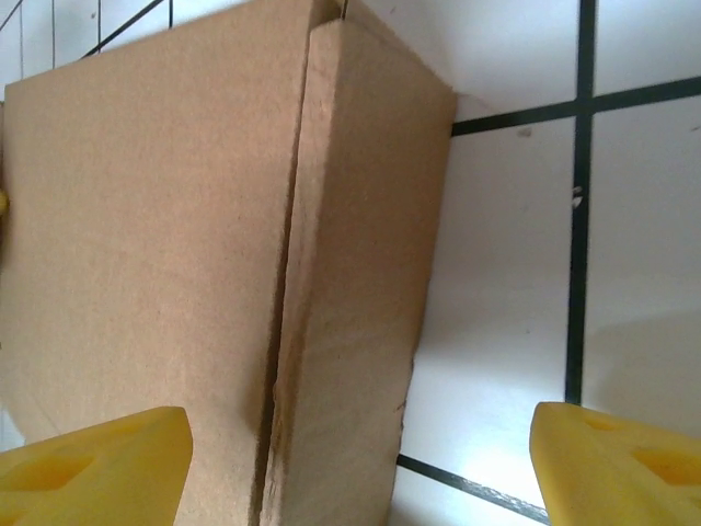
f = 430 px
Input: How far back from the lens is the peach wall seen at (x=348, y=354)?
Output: not in this picture
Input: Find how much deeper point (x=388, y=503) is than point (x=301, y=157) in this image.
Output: approximately 0.049 m
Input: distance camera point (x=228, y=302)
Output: approximately 0.105 m
